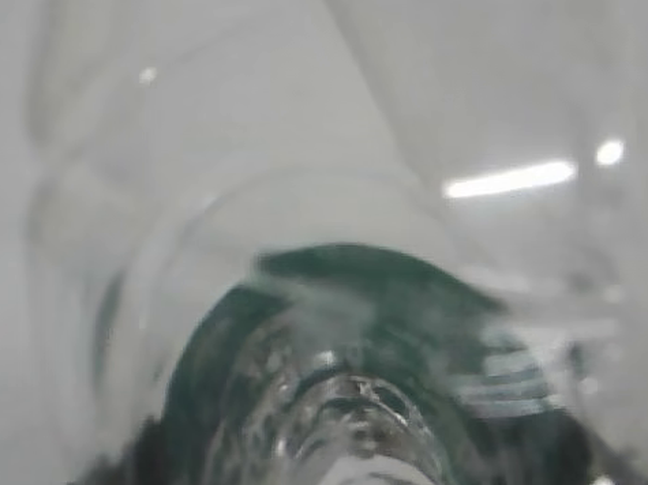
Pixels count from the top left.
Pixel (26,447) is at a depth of 30.6 cm.
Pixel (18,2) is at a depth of 37.3 cm.
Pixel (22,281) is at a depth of 32.8 cm.
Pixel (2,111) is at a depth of 34.8 cm.
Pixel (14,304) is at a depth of 32.2 cm.
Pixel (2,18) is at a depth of 36.4 cm.
